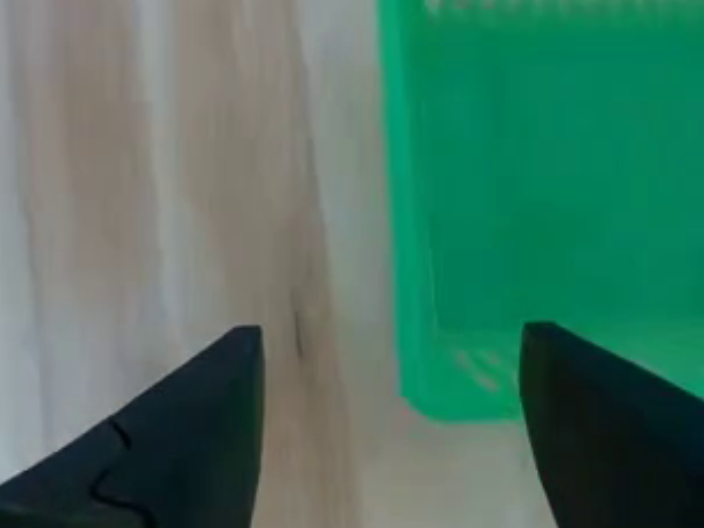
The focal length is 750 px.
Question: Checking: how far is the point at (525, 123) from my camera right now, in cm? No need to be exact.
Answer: Roughly 21 cm from the viewpoint.

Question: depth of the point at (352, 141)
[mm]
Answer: Estimated at 203 mm.

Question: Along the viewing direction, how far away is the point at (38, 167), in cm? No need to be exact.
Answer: It's 20 cm away.

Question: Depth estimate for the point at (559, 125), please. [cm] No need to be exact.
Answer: Roughly 21 cm.

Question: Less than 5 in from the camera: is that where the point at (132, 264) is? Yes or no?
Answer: no

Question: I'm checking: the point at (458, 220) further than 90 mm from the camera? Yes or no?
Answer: yes

